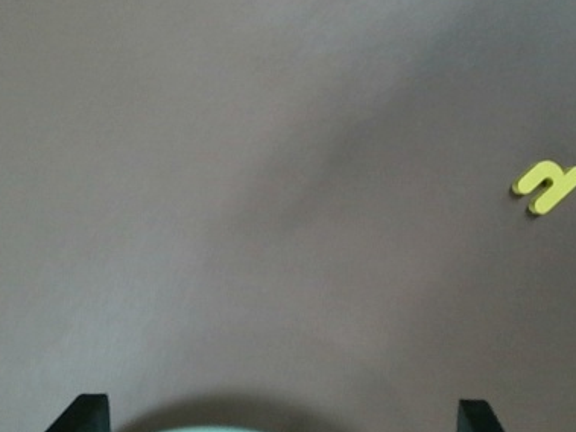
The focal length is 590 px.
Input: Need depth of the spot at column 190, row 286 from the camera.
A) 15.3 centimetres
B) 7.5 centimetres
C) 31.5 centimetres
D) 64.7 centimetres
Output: C) 31.5 centimetres
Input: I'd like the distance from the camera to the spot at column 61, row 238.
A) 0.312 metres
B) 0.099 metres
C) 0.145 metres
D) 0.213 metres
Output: A) 0.312 metres
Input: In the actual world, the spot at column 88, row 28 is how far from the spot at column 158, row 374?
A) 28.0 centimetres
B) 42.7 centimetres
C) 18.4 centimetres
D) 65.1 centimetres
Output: C) 18.4 centimetres
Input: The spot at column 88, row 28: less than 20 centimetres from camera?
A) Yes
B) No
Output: B) No
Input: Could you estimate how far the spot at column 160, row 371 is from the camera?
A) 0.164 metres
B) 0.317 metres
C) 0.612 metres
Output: B) 0.317 metres
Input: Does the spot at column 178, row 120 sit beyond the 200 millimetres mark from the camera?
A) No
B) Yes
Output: B) Yes
